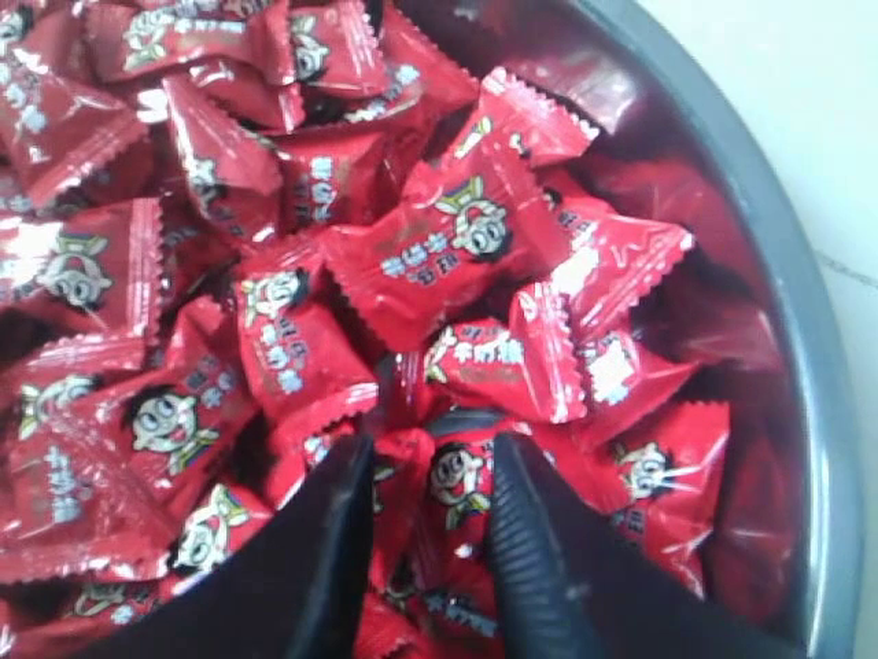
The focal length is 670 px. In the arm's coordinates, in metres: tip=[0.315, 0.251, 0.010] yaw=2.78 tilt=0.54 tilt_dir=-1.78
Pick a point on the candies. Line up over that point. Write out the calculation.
Candies: pixel (453, 247)
Spot straight below the gripper: (434, 478)
Error right in the image ≈ 0.003 m
Error up in the image ≈ 0.042 m
Image right, in the arm's axes = (cos(yaw), sin(yaw)) = (cos(2.78), sin(2.78)) = (-0.935, 0.354)
Image up, in the arm's axes = (-sin(yaw), cos(yaw)) = (-0.354, -0.935)
Move = error right * image right + error up * image up = 0.003 * (-0.935, 0.354) + 0.042 * (-0.354, -0.935) = (-0.018, -0.038) m
New position = tip + move = (0.315, 0.251) + (-0.018, -0.038) = (0.297, 0.213) m
Distance to move = sqrt((-0.018)^2 + (-0.038)^2) = 0.042 m
Lined up to begin with (within 0.02 m)? 0.042 >= 0.02, so no
